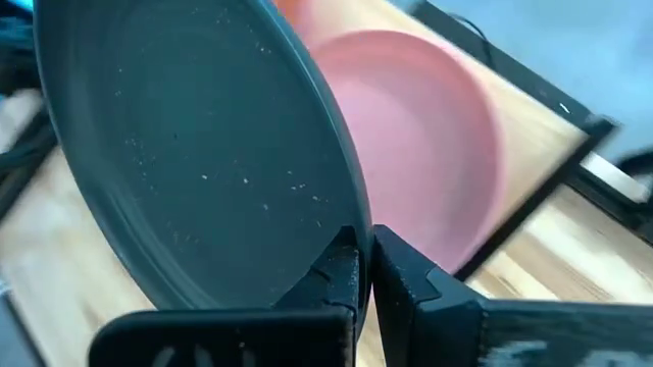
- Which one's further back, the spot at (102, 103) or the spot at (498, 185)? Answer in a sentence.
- From the camera's viewpoint, the farther of the spot at (102, 103) and the spot at (498, 185) is the spot at (498, 185).
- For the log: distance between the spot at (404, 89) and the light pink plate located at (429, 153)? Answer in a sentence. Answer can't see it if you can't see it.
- Measured in 3D, the distance from the spot at (404, 89) to the light pink plate located at (429, 153) is 55 mm.
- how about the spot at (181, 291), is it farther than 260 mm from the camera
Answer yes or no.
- No.
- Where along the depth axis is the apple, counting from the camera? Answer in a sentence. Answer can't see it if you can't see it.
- can't see it
